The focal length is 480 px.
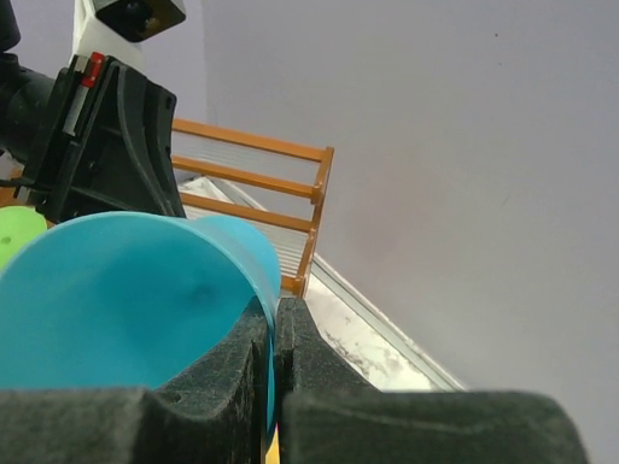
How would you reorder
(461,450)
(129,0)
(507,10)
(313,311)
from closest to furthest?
(461,450), (129,0), (507,10), (313,311)

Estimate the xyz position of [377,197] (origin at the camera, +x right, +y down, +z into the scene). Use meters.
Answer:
(0.107, -0.055, 0.759)

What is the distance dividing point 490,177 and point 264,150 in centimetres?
30.0

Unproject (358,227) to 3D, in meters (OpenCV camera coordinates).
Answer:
(0.084, -0.008, 0.818)

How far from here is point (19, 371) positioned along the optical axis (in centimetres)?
13.9

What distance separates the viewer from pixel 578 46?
1.541 ft

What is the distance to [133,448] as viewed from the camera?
3.1 centimetres

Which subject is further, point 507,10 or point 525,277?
point 525,277

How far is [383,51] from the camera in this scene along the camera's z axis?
0.64 metres

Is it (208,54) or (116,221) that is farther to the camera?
(208,54)

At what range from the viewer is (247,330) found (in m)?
0.11

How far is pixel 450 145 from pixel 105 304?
1.767ft

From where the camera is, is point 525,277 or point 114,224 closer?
point 114,224

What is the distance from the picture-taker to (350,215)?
2.701 ft

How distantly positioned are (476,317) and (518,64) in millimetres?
358

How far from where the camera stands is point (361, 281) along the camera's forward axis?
87.2cm

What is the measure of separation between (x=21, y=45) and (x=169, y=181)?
2.012 feet

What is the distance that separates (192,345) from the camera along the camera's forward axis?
0.20 metres

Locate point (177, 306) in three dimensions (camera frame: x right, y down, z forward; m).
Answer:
(-0.053, 0.030, 0.191)

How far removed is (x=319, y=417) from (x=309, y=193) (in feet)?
1.88

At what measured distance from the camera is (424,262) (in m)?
0.74

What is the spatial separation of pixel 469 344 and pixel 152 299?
2.112 ft

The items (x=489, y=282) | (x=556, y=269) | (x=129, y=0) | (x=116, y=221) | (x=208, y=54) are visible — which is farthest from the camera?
(x=208, y=54)
